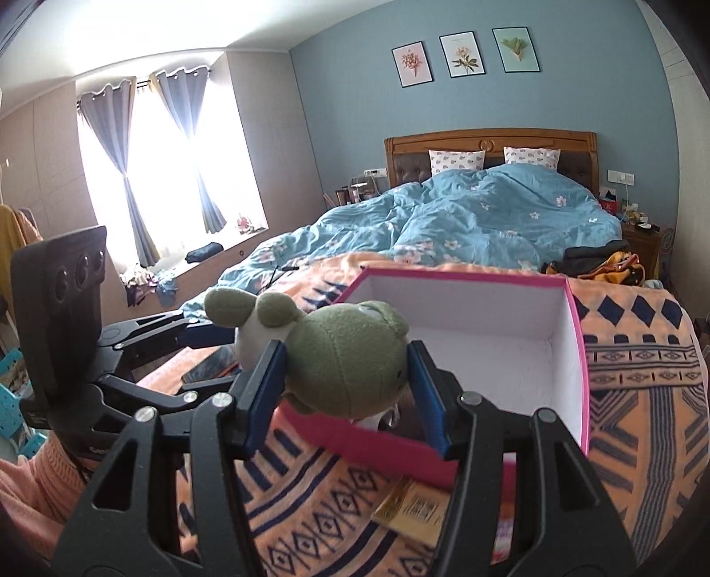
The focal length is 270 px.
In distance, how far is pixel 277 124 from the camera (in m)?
2.408

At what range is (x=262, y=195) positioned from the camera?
245.8 centimetres

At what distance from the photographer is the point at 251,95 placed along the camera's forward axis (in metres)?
2.115

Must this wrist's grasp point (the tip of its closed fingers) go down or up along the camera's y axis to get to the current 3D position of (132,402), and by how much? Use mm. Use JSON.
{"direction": "down", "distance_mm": 25}

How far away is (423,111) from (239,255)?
80.30 inches

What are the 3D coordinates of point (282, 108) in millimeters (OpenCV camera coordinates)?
(-641, -1770, 2412)

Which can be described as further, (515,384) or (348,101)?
(348,101)

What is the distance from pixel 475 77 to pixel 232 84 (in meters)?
2.114

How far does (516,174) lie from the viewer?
4.401ft

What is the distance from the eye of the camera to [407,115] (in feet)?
6.578

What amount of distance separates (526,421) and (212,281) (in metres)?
2.404

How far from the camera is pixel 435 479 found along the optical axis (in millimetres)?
179

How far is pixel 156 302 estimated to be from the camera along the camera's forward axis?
5.807 ft

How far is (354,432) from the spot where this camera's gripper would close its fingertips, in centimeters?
10.6

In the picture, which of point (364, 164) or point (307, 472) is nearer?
point (307, 472)

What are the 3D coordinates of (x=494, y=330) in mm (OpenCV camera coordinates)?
(218, 76, 350)

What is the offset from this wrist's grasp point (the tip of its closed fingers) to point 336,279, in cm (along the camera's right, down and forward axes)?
(-2.0, -3.4, 52.4)

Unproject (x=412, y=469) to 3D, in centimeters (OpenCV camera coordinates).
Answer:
(5.9, 16.4, 18.6)

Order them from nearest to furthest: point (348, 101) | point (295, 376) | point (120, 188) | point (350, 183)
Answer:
point (295, 376) < point (120, 188) < point (348, 101) < point (350, 183)

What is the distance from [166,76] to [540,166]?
3.171 m

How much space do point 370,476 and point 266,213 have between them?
2566 mm

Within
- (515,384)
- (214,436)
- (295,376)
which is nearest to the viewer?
(214,436)

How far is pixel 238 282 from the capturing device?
1007 millimetres

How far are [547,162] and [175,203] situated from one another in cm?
296.2

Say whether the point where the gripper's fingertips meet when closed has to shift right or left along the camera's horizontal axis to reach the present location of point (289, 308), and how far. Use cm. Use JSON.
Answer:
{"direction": "left", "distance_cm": 2.9}

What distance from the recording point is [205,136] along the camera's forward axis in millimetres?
2110

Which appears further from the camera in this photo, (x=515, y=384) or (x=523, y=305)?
(x=523, y=305)
